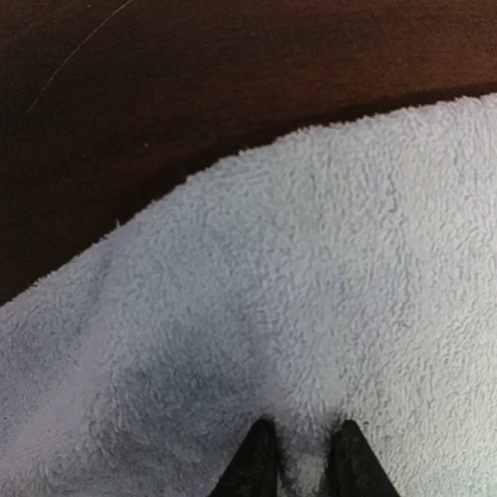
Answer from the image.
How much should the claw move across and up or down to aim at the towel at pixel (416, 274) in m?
Right 0.030 m / up 0.041 m

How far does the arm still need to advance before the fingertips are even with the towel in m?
Approximately 0.021 m

